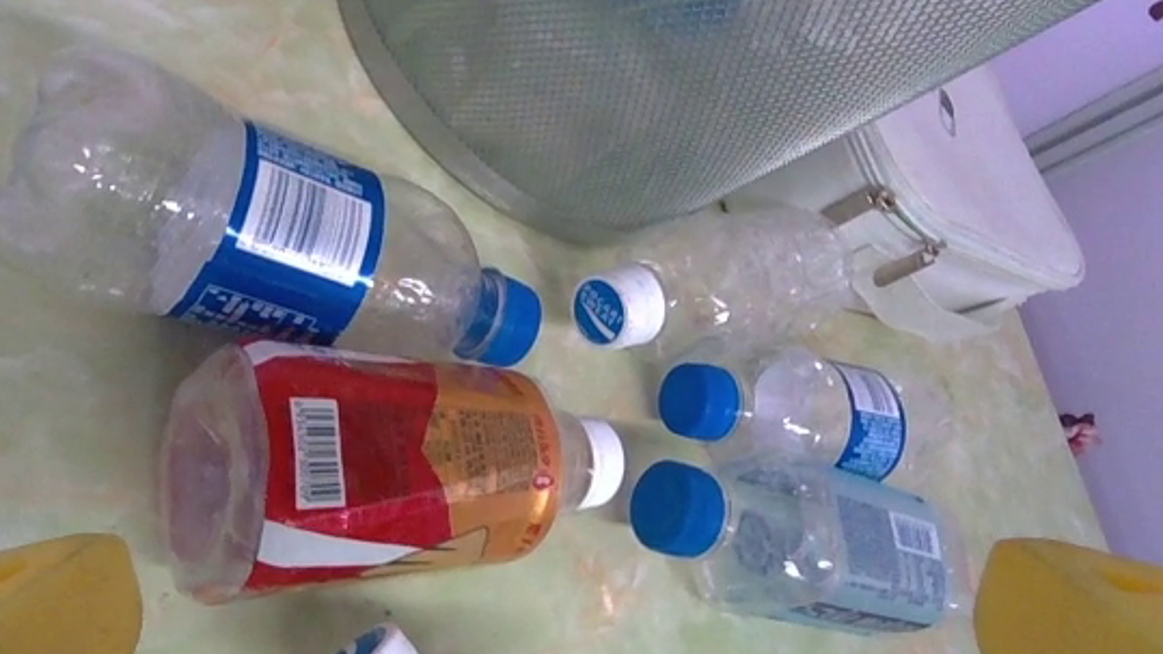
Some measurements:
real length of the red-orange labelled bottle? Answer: Approx. 5.1 inches.
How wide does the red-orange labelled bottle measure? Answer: Approx. 2.1 inches.
